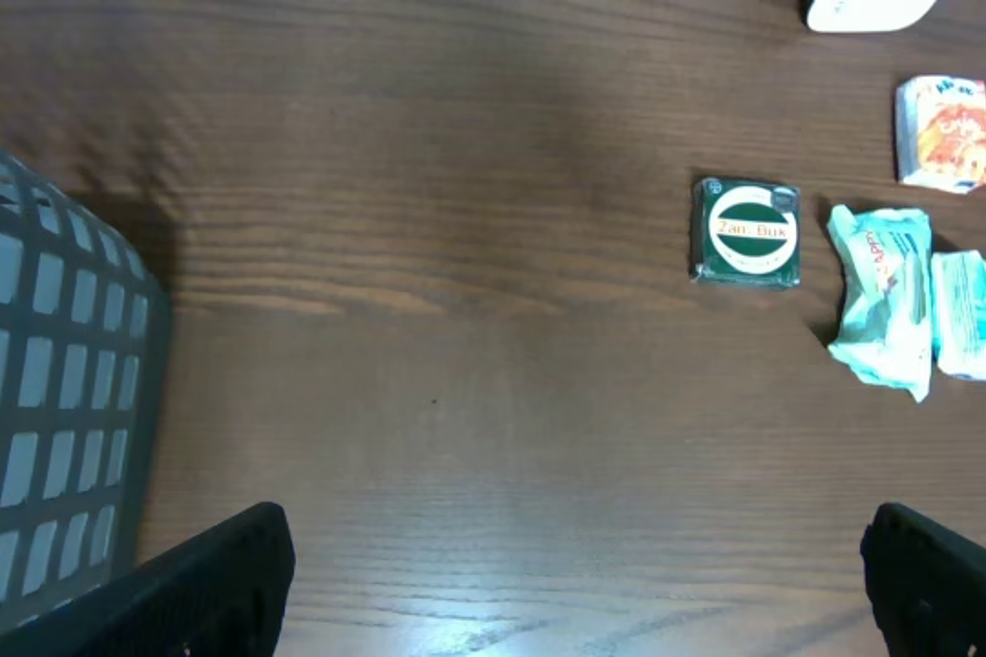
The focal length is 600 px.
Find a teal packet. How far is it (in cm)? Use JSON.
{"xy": [882, 239], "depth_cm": 36.9}
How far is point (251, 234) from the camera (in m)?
0.359
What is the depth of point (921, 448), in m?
0.380
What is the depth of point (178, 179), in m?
0.360
